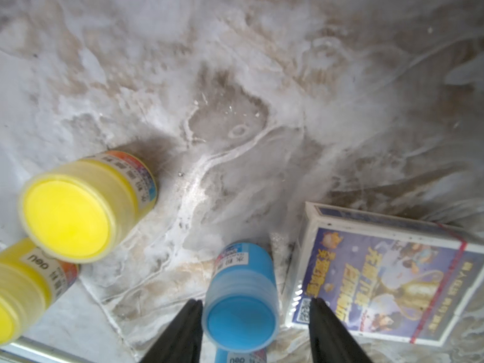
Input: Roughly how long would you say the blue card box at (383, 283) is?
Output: Maybe 9.0 cm.
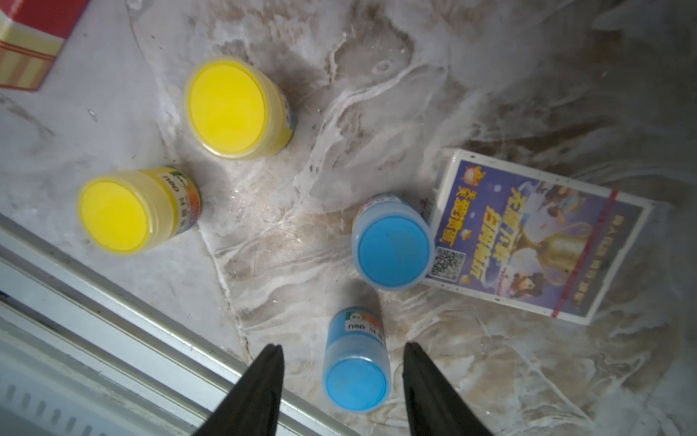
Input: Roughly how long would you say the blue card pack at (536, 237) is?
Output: Maybe 9.0 cm.
